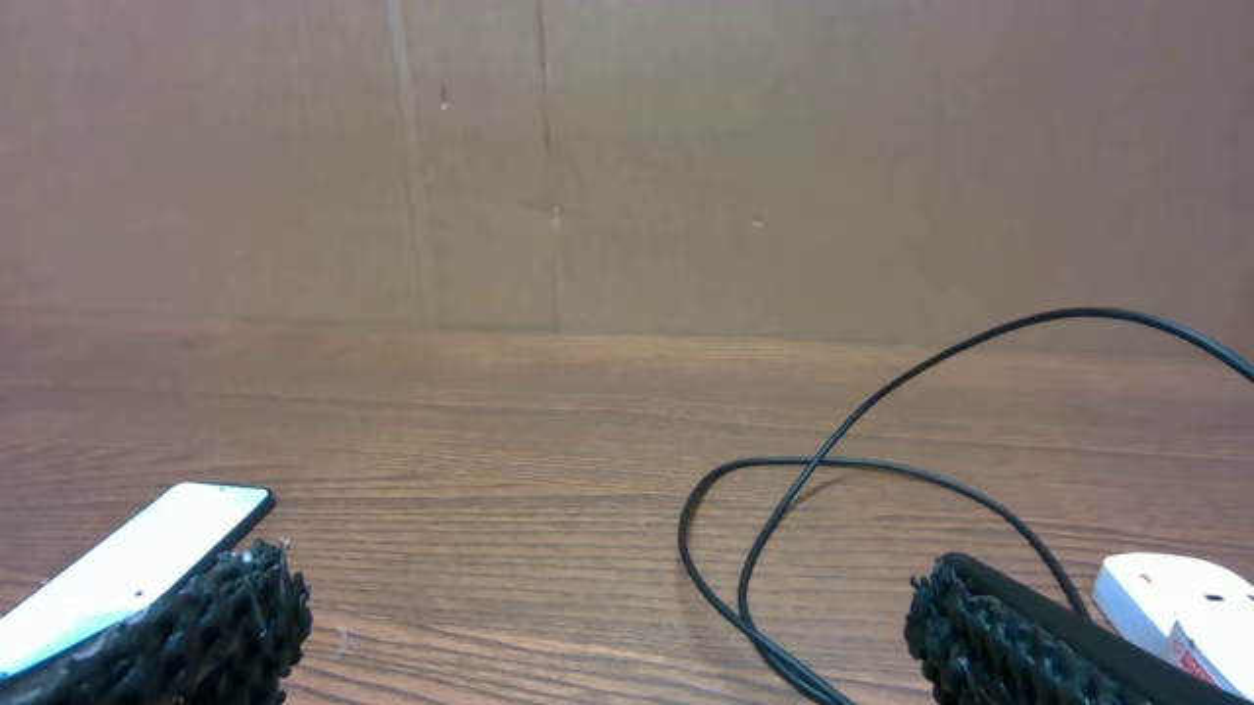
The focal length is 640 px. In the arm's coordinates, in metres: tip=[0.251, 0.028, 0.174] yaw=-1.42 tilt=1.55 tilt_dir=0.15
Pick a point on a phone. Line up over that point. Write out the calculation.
Phone: at (128, 568)
Going straight down, the gripper lands: below the image
Error right in the image ≈ -0.280 m
Error up in the image ≈ 0.188 m
Image right, in the arm's axes = (cos(yaw), sin(yaw)) = (cos(-1.42), sin(-1.42)) = (0.150, -0.989)
Image up, in the arm's axes = (-sin(yaw), cos(yaw)) = (0.989, 0.150)
Move = error right × image right + error up × image up = -0.280 × (0.150, -0.989) + 0.188 × (0.989, 0.150) = (0.144, 0.305) m
New position = tip + move = (0.251, 0.028) + (0.144, 0.305) = (0.395, 0.333) m
Length of the move = √(0.144² + 0.305²) = 0.337 m
Lined up before the move (within 0.02 m)? 0.337 ≥ 0.02, so no
